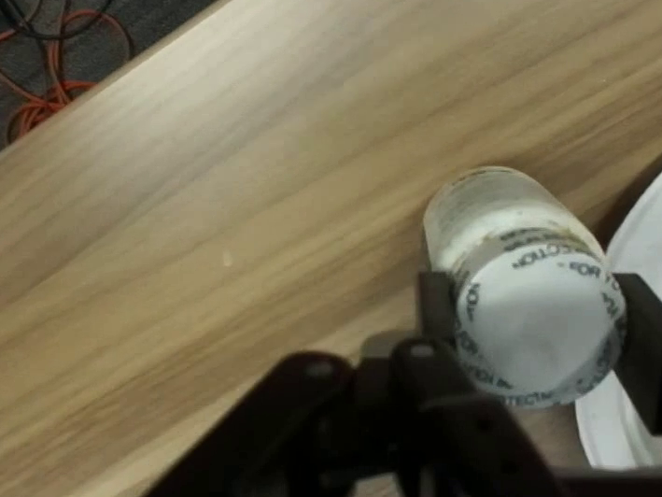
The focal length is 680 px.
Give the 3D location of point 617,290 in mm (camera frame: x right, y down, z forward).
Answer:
(64, 9, 147)

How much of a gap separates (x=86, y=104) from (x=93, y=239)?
4.8 centimetres

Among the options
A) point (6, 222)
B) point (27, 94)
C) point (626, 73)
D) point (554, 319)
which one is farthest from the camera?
point (27, 94)

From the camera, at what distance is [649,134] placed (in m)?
0.229

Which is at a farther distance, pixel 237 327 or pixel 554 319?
pixel 237 327

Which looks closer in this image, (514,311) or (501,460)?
(501,460)

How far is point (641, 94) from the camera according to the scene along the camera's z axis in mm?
225

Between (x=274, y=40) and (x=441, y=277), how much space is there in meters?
0.114

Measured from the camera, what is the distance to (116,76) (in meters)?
0.238

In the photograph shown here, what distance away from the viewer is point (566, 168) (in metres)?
0.235

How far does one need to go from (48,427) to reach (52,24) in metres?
1.185

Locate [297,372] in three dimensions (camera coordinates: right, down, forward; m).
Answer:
(-0.005, 0.021, 0.118)

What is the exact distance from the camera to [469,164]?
237 mm

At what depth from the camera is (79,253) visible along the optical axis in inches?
10.14

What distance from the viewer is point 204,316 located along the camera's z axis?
0.859 ft

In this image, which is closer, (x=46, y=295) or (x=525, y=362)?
(x=525, y=362)

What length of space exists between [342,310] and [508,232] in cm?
11.3

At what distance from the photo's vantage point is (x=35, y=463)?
0.940ft

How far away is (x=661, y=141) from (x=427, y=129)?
0.272 feet

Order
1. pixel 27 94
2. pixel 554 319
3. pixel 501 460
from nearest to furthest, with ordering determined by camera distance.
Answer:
1. pixel 501 460
2. pixel 554 319
3. pixel 27 94

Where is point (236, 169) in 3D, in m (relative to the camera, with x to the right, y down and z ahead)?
(-0.032, -0.028, 0.244)

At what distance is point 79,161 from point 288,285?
0.274 ft

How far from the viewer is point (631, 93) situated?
0.738 feet
